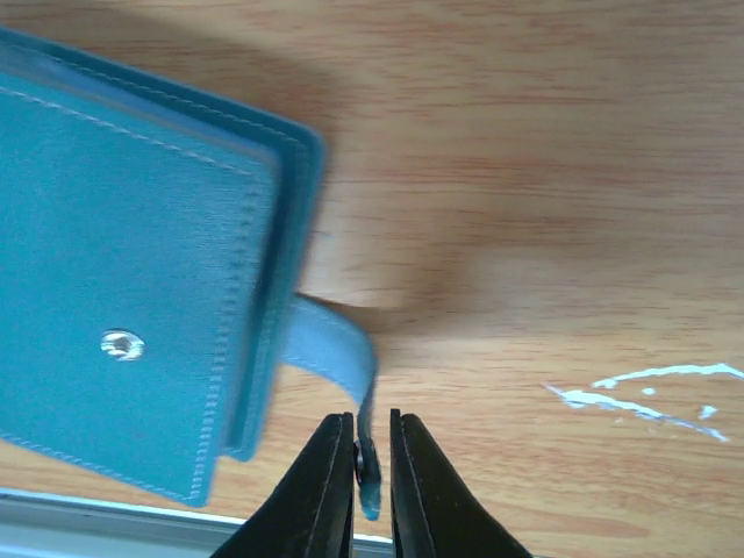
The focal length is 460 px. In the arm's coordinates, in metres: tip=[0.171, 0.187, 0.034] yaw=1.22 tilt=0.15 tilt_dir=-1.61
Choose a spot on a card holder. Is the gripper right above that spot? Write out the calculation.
Card holder: at (158, 198)
Going straight down, the gripper lands at: (373, 430)
Offset right in the picture ≈ -0.039 m
Offset up in the picture ≈ 0.049 m
Picture right, in the arm's axes = (cos(yaw), sin(yaw)) = (cos(1.22), sin(1.22)) = (0.344, 0.939)
Picture up, in the arm's axes = (-sin(yaw), cos(yaw)) = (-0.939, 0.344)
Move = offset right × picture right + offset up × picture up = -0.039 × (0.344, 0.939) + 0.049 × (-0.939, 0.344) = (-0.059, -0.020) m
Target = tip + move = (0.171, 0.187) + (-0.059, -0.020) = (0.112, 0.167) m
Distance to move = √((-0.059)² + (-0.020)²) = 0.062 m
Lined up (within 0.02 m)? 0.062 ≥ 0.02, so no
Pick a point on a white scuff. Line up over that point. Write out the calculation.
White scuff: at (577, 398)
Going straight down, the gripper lands at: (373, 430)
Offset right in the picture ≈ 0.050 m
Offset up in the picture ≈ -0.008 m (measured parallel to the ground, though from here the point appears above the landing spot)
Picture right, in the arm's axes = (cos(yaw), sin(yaw)) = (cos(1.22), sin(1.22)) = (0.344, 0.939)
Picture up, in the arm's axes = (-sin(yaw), cos(yaw)) = (-0.939, 0.344)
Move = offset right × picture right + offset up × picture up = 0.050 × (0.344, 0.939) + (-0.008) × (-0.939, 0.344) = (0.025, 0.044) m
Target = tip + move = (0.171, 0.187) + (0.025, 0.044) = (0.196, 0.231) m
Distance to move = √(0.025² + 0.044²) = 0.051 m
Lined up before the move (within 0.02 m)? 0.051 ≥ 0.02, so no
